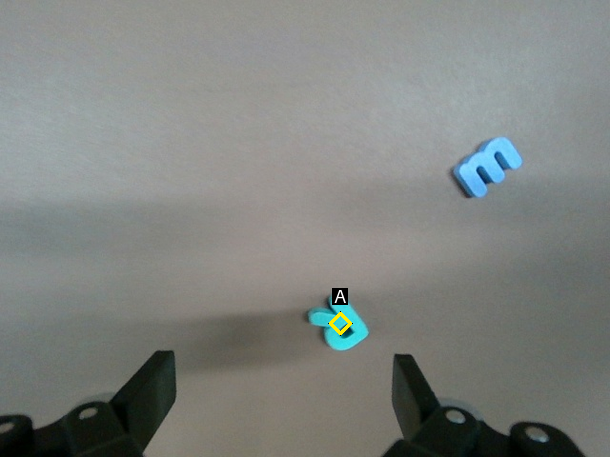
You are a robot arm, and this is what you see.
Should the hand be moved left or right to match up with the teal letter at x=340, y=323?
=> The teal letter at x=340, y=323? right.
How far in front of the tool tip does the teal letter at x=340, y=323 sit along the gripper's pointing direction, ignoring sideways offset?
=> Approximately 2.8 inches.
